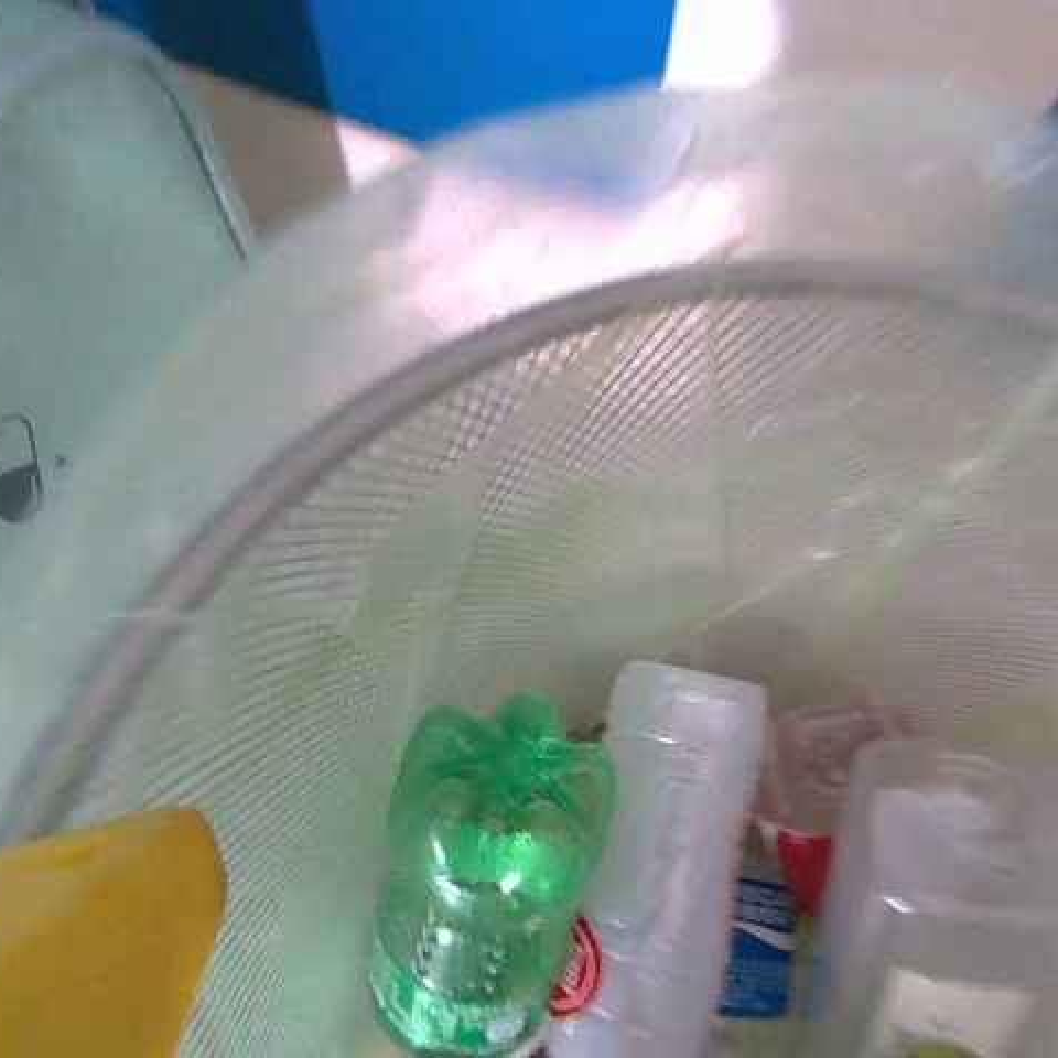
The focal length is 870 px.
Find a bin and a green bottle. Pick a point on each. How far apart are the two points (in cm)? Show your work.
Bin: at (814, 441), depth ≈ 20.2 cm
Green bottle: at (483, 860), depth ≈ 22.0 cm
Offset in the image plane ≈ 13.2 cm
Depth offset = 22.0 - 20.2 = 1.8 cm
Distance = √(offset in the image plane² + depth offset²) = √(13.2² + 1.8²) = 13.3 cm
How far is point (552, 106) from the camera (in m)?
0.33
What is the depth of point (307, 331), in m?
0.13
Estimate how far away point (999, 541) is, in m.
0.21
